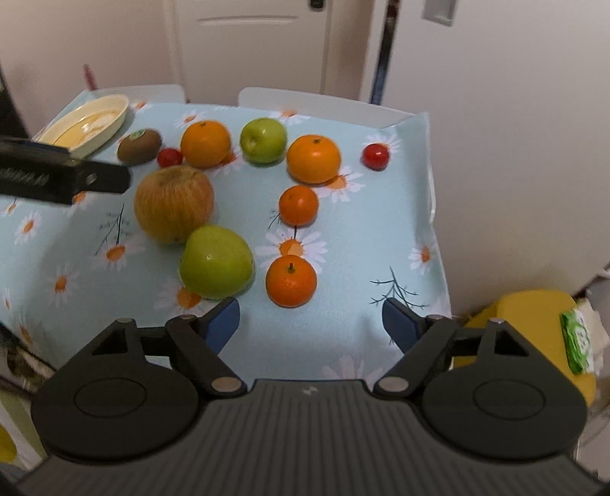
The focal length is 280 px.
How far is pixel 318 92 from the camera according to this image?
3.965 feet

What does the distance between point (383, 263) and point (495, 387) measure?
202 millimetres

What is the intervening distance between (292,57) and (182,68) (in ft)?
2.041

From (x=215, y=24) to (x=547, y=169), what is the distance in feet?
4.559

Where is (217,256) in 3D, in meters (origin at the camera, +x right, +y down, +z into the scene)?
(-0.062, 0.014, 0.189)

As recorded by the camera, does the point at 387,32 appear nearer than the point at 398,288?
No

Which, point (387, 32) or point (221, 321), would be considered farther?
point (387, 32)

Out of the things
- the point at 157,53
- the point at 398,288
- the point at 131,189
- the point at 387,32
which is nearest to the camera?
the point at 398,288

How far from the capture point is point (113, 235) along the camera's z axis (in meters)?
0.247

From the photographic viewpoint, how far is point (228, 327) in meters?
0.119

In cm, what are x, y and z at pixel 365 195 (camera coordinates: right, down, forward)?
(6.2, -4.4, 30.3)

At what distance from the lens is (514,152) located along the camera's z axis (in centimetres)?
41.2

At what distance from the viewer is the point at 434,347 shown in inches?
2.80

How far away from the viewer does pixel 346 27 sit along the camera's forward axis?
0.933 meters

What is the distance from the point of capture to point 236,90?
1285 millimetres

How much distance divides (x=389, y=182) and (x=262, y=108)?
227mm

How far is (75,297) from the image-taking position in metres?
0.198

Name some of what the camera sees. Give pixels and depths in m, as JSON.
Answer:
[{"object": "green apple", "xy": [216, 261], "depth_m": 0.187}, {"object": "small mandarin", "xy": [291, 281], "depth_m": 0.202}]
